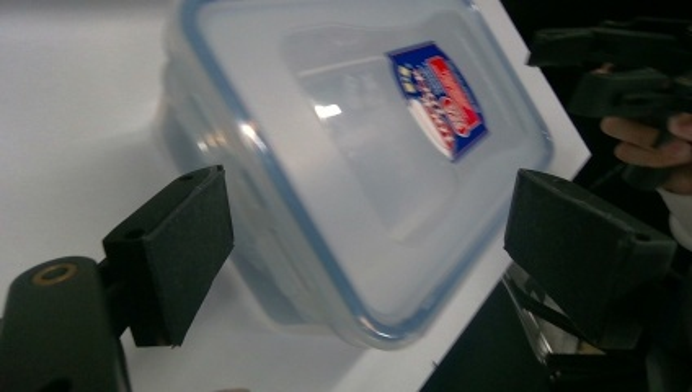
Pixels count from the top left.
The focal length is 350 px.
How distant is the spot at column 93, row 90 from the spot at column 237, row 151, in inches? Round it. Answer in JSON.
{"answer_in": 3}
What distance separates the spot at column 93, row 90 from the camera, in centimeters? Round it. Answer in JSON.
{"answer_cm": 14}
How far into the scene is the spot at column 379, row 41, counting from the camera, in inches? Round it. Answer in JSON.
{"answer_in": 5}
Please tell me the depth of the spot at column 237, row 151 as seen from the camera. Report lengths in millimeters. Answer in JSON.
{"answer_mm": 94}
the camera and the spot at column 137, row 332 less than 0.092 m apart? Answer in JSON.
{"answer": true}
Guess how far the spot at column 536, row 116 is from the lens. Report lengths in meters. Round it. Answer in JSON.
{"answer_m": 0.21}
